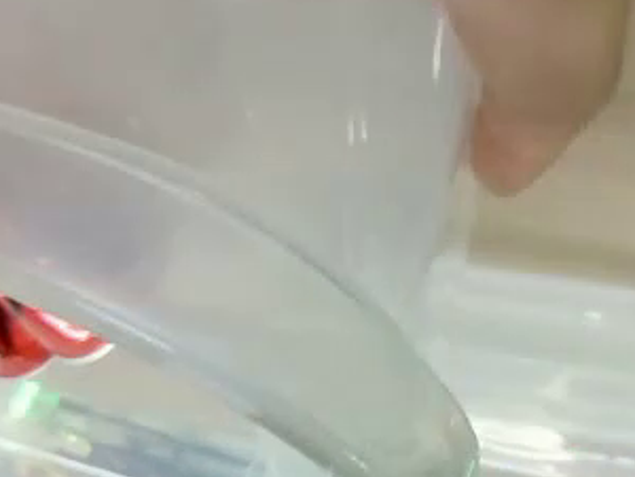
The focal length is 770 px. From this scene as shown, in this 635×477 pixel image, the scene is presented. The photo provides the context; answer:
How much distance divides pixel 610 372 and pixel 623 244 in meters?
0.07

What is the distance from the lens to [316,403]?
105mm

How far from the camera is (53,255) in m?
0.10

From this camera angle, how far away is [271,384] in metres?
0.10

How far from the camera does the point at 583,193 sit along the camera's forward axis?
31.4 cm

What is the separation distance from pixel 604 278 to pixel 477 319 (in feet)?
0.22

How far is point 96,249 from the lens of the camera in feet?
0.34

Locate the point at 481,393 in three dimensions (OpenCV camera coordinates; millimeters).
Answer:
(84, 80, 385)

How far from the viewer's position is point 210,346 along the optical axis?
0.334 feet

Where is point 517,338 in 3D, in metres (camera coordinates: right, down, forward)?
(0.099, 0.049, 0.368)

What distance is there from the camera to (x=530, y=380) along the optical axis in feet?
1.23

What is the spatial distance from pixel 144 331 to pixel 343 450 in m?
0.03

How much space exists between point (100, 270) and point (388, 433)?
1.87 inches

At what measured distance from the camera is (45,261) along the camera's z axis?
0.336 ft

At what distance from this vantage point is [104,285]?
10.1cm

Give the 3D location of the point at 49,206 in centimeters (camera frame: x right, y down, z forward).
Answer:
(-3.8, -0.5, 10.5)

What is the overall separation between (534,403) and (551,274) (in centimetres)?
7.6
